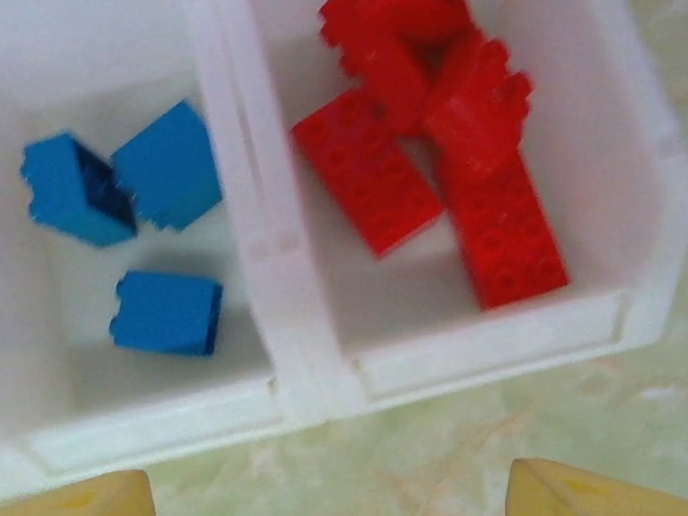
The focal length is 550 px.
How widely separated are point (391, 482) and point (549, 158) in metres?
0.145

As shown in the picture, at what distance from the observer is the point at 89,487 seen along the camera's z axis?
0.263ft

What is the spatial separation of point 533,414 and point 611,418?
0.099 feet

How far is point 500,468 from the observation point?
0.219 m

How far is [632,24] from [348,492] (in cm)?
19.3

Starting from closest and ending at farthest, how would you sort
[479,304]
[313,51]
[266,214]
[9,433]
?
[266,214]
[9,433]
[479,304]
[313,51]

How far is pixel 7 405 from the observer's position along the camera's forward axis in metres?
0.187

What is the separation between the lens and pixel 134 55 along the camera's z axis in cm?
23.5

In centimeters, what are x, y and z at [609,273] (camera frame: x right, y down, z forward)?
(9.3, 0.5, 19.5)

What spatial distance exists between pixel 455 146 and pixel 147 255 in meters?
0.140

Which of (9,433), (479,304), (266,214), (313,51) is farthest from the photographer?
(313,51)

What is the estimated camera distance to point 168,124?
0.711ft

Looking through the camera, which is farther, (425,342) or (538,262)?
(538,262)

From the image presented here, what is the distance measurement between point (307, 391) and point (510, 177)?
11.3cm

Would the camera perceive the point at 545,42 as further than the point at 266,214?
Yes

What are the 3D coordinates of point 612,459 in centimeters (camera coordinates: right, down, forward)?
(10.6, 8.0, 21.8)

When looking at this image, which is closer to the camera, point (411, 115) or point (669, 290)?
point (669, 290)

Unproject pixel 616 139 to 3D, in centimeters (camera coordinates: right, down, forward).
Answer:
(8.4, -3.7, 17.4)

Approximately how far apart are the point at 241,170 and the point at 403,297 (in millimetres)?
97

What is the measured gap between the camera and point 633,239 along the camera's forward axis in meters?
0.177

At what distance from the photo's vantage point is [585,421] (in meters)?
0.221

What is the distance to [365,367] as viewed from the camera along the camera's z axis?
184 mm

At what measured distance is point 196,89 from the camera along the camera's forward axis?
0.254m
